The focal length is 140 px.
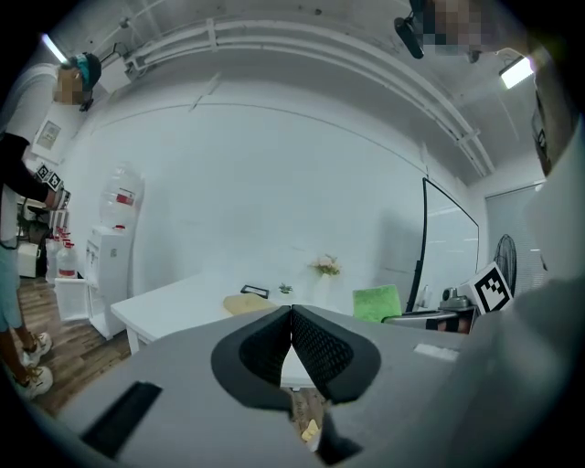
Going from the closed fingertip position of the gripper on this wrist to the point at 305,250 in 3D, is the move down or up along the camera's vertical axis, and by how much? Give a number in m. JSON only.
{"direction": "down", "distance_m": 0.055}

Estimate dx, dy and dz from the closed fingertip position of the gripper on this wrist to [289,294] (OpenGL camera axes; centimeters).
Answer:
(-3.1, -29.9, -65.2)

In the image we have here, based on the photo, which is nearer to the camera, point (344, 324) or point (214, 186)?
point (344, 324)

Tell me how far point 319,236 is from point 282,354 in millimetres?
840

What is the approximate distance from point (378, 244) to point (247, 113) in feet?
5.067

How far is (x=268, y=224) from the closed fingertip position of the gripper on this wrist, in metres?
0.789

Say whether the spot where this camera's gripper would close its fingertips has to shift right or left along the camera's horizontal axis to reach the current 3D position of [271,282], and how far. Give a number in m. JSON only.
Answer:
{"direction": "left", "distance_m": 0.142}

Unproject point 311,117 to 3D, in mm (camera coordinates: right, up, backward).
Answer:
(161, 1041, -1009)

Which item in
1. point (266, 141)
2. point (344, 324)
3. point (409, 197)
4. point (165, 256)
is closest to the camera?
point (344, 324)

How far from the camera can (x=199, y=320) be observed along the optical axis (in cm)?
35.8

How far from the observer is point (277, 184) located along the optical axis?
0.907 metres

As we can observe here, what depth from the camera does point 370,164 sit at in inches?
40.36

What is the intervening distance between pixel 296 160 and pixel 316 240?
0.604m

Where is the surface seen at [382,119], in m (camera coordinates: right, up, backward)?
(1.032, 1.330, -1.151)

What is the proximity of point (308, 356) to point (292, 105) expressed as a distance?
5.158 feet

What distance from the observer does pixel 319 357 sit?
6.6 cm

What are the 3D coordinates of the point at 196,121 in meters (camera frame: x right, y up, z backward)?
(-0.872, 1.028, -0.888)

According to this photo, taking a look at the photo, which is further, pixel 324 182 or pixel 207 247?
pixel 324 182

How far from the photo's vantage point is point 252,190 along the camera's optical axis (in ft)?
2.896

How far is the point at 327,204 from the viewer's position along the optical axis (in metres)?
0.934

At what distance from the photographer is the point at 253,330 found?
0.068 meters

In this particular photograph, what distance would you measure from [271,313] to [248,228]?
2.663 feet

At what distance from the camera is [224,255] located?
2.691 ft

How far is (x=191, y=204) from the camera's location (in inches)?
32.49

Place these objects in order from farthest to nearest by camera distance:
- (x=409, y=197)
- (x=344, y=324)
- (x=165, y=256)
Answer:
(x=409, y=197) > (x=165, y=256) > (x=344, y=324)

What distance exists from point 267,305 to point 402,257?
111.8 cm
